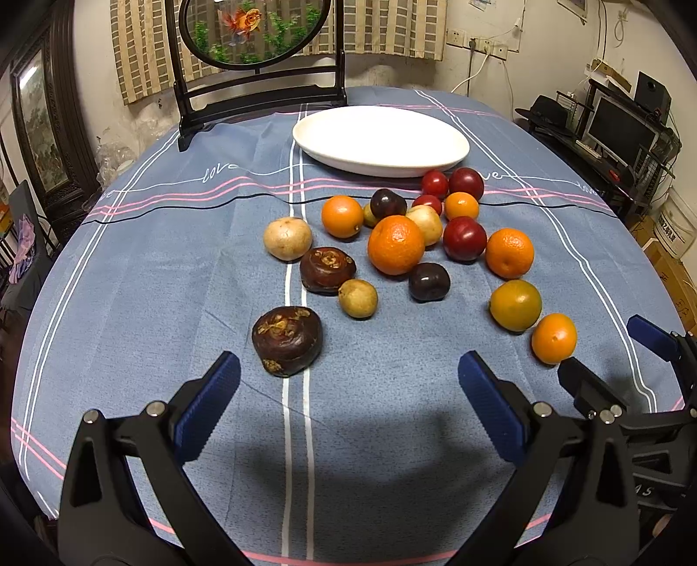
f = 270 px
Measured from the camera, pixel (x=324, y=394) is 15 centimeters away.
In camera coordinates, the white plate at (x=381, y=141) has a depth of 37 centimeters.
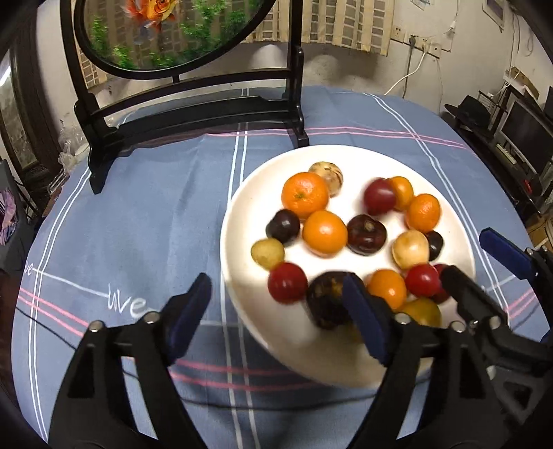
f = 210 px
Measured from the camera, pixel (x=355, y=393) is 12 centimeters away.
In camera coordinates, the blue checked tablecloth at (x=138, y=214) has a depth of 22 centimeters.
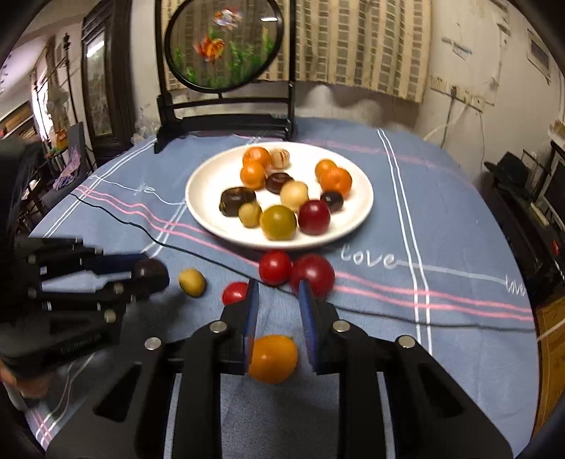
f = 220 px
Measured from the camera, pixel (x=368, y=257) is 23 centimeters away.
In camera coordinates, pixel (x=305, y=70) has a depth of 78 centimeters.
